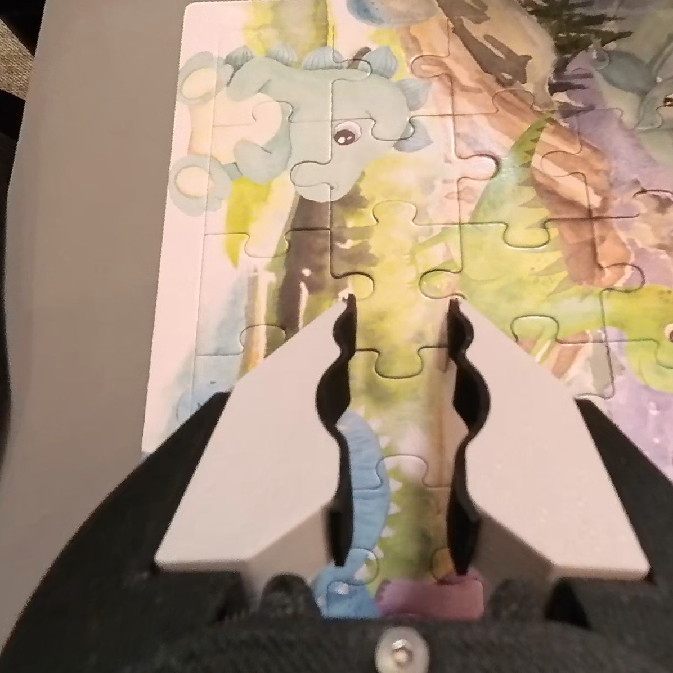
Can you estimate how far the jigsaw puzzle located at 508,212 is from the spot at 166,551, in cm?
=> 14.6
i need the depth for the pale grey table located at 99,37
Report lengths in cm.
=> 20.9
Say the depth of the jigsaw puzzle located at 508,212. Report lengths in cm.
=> 15.7
